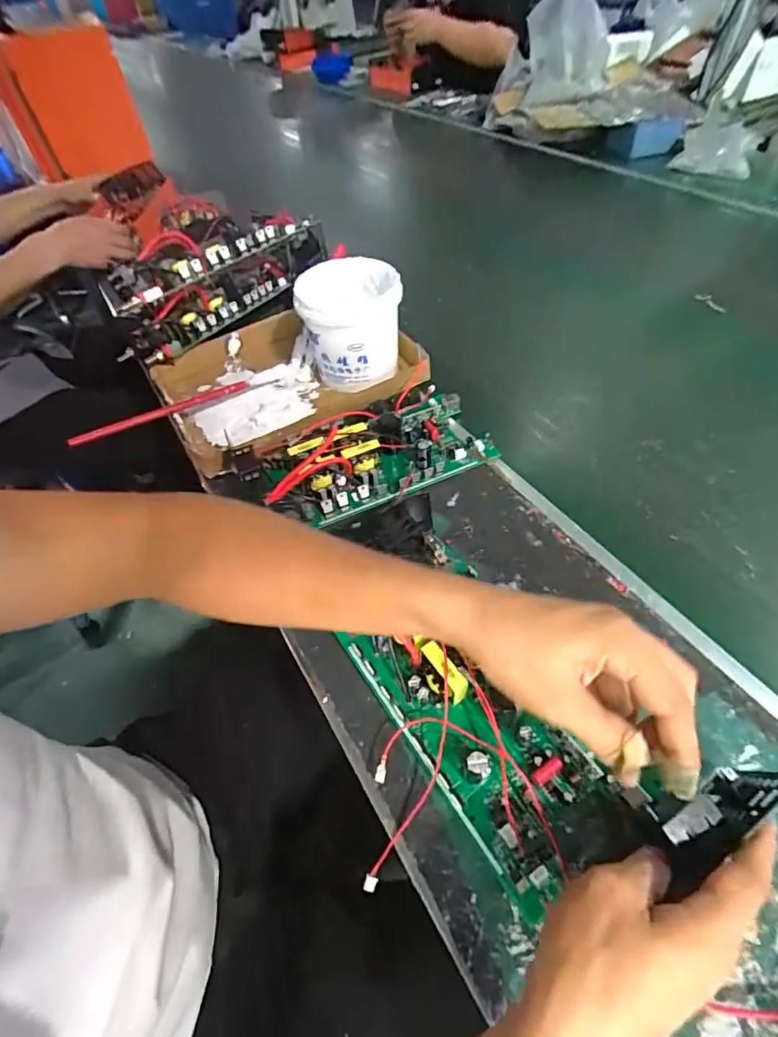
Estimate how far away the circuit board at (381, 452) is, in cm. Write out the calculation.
Edge pixels: (264, 503), (458, 423)
True size ~ 23.0 cm
Size in the image = sqrt((458 - 264)**2 + (503 - 423)**2) = 210 px
Focal length ~ 480 px
Distance = focal length * true size / size in the image = 480 * 23.0 / 210 = 52.6 cm
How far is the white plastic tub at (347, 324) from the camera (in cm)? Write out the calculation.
Edge pixels: (347, 257), (347, 392)
True size ~ 16.8 cm
Size in the image = 392 - 257 = 135 px
Distance = focal length * true size / size in the image = 480 * 16.8 / 135 = 59.7 cm
